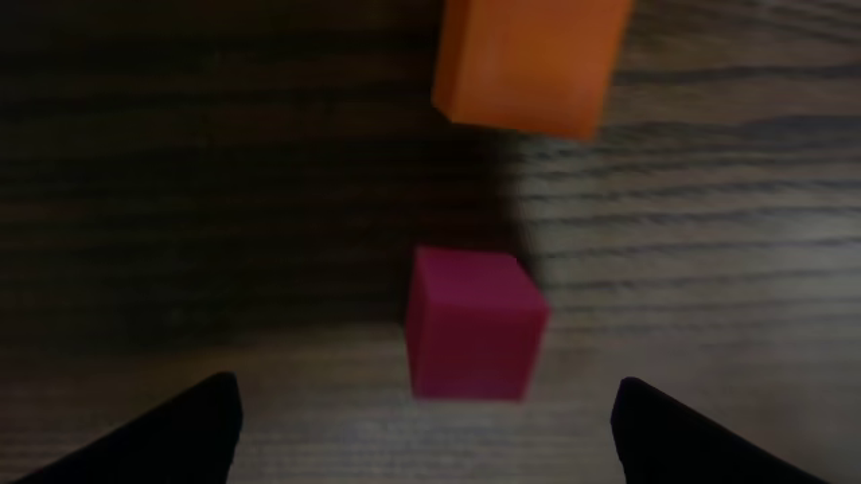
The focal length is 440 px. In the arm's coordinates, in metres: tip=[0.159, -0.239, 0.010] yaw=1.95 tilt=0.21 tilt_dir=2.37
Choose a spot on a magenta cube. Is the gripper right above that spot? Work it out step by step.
Magenta cube: at (474, 323)
Where the gripper would land: (422, 404)
Error right in the picture ≈ 0.011 m
Error up in the picture ≈ 0.022 m
Picture right, in the arm's axes = (cos(yaw), sin(yaw)) = (cos(1.95), sin(1.95)) = (-0.370, 0.929)
Picture up, in the arm's axes = (-sin(yaw), cos(yaw)) = (-0.929, -0.370)
Move = error right × picture right + error up × picture up = 0.011 × (-0.370, 0.929) + 0.022 × (-0.929, -0.370) = (-0.025, 0.002) m
Target = tip + move = (0.159, -0.239) + (-0.025, 0.002) = (0.134, -0.237) m
Distance to move = √((-0.025)² + 0.002²) = 0.025 m
Lined up (within 0.02 m)? 0.025 ≥ 0.02, so no
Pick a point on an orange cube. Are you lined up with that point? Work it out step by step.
Orange cube: at (532, 61)
Where the gripper would land: (422, 404)
Error right in the picture ≈ 0.018 m
Error up in the picture ≈ 0.069 m
Picture right, in the arm's axes = (cos(yaw), sin(yaw)) = (cos(1.95), sin(1.95)) = (-0.370, 0.929)
Picture up, in the arm's axes = (-sin(yaw), cos(yaw)) = (-0.929, -0.370)
Move = error right × picture right + error up × picture up = 0.018 × (-0.370, 0.929) + 0.069 × (-0.929, -0.370) = (-0.071, -0.009) m
Target = tip + move = (0.159, -0.239) + (-0.071, -0.009) = (0.088, -0.248) m
Distance to move = √((-0.071)² + (-0.009)²) = 0.072 m
Lined up (within 0.02 m)? 0.072 ≥ 0.02, so no
